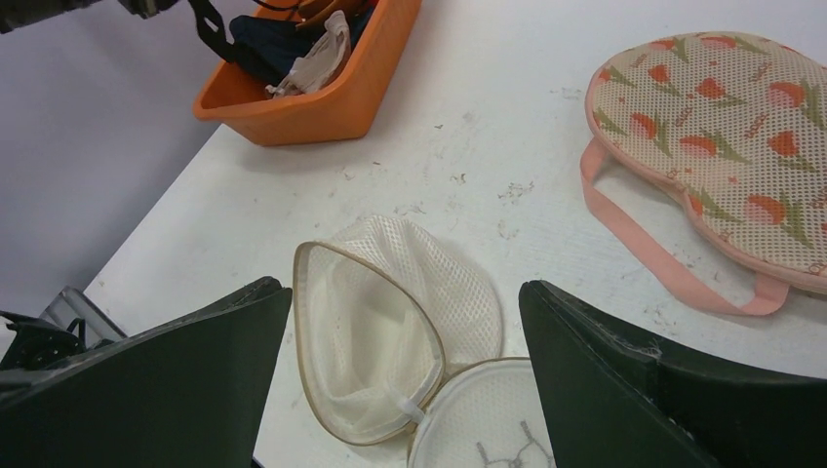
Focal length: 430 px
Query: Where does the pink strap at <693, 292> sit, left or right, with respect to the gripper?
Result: That's right.
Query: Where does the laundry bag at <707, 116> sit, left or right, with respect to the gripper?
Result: That's right.
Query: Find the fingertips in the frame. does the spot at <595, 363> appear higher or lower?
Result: In the frame, the spot at <595, 363> appears lower than the fingertips.
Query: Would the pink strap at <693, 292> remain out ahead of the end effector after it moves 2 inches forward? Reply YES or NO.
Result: YES
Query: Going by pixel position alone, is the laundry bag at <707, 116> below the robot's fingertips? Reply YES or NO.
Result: NO.
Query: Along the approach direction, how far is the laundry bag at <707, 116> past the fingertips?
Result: The laundry bag at <707, 116> is 224 millimetres ahead.
